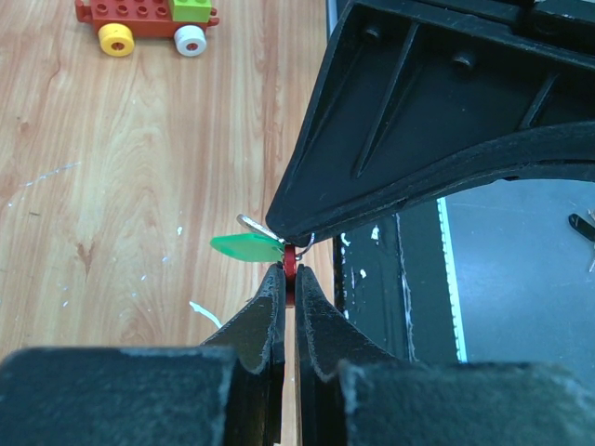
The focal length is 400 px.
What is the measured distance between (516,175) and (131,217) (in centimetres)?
27.3

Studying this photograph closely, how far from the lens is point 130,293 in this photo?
29.7cm

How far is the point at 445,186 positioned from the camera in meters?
0.129

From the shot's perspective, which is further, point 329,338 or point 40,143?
point 40,143

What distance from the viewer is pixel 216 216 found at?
1.117 ft

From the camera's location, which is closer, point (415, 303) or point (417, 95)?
point (417, 95)

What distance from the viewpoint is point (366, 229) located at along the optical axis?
15.42 inches

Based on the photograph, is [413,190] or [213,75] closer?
[413,190]

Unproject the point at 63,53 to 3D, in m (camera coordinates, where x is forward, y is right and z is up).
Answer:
(0.336, -0.197, 0.143)

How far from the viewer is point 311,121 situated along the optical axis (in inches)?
5.28

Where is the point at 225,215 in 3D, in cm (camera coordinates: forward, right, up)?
(34.3, -6.1, 0.7)

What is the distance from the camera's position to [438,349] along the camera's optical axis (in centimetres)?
37.6

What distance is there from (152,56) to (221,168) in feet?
0.404

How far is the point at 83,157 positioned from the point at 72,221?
5.4 cm

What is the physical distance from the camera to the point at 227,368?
3.6 cm

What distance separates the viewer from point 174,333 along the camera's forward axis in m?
0.300

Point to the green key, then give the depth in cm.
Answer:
(247,247), 16.0 cm

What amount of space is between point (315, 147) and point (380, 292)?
264 millimetres
